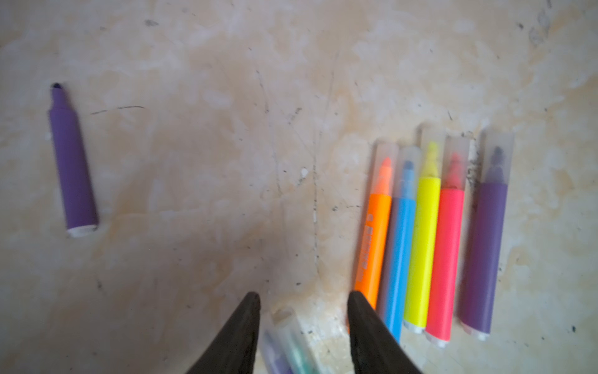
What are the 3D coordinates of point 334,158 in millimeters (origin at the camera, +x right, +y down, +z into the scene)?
(25, -19, 165)

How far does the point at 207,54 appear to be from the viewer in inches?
7.03

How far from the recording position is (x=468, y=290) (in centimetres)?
14.6

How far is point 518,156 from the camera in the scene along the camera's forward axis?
158mm

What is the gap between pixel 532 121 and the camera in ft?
0.525

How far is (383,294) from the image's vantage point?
148mm

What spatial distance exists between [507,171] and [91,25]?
0.358 meters

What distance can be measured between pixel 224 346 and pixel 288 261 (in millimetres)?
95

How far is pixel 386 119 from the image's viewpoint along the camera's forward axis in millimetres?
166

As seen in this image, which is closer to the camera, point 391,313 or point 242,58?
point 391,313

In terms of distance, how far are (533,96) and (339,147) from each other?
0.154 metres

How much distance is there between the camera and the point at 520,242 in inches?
6.01

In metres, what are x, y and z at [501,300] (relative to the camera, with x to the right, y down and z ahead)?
(0.142, 0.077, 0.149)

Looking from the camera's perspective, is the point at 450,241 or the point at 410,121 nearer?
the point at 450,241

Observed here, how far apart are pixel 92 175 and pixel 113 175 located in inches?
0.73

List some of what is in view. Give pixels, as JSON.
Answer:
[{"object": "pale see-through pen cap", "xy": [386, 158]}]

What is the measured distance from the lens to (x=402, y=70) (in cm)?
16.9
